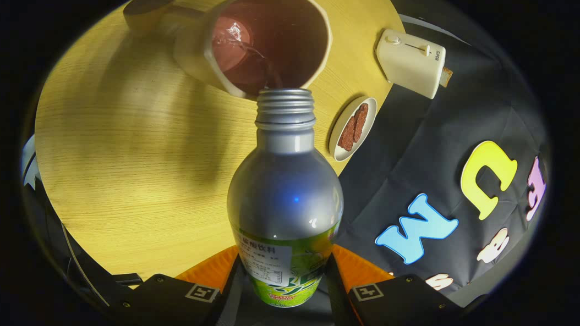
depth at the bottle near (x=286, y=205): 7.4 cm
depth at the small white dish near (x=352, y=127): 44.1 cm
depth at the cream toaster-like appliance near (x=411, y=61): 24.9 cm
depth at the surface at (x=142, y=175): 17.7 cm
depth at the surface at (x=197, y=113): 19.2 cm
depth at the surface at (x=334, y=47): 24.9 cm
